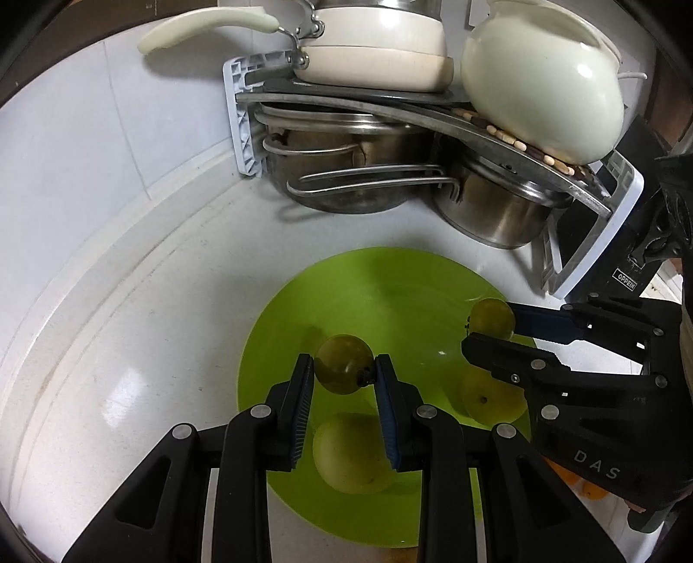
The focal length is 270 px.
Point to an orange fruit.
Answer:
(591, 490)

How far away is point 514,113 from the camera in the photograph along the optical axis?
129 millimetres

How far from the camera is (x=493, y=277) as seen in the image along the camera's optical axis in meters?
0.238

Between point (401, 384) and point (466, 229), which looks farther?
point (466, 229)

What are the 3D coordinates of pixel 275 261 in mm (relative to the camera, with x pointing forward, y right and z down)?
(237, -62, -30)

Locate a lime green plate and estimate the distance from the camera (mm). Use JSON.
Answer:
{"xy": [381, 295], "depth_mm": 209}

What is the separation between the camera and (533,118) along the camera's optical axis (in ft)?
0.394

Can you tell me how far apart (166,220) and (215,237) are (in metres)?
0.069

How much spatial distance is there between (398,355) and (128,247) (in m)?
0.281

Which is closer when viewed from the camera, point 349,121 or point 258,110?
point 349,121

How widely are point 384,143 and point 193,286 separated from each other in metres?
0.214

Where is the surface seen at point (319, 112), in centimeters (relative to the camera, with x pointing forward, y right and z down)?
(18.1, -1.9, -14.9)

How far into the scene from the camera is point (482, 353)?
11.8 cm

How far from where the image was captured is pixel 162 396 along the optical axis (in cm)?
15.6

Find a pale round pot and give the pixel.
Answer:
(542, 82)

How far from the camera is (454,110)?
17.5 centimetres

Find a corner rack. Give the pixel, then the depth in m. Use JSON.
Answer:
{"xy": [433, 104], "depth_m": 0.180}

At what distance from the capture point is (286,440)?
0.069m

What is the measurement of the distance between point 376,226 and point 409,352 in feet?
0.466

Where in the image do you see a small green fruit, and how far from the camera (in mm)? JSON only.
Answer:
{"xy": [342, 364], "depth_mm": 111}

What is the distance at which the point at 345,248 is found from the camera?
25.0 centimetres

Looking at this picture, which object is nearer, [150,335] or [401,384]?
[401,384]
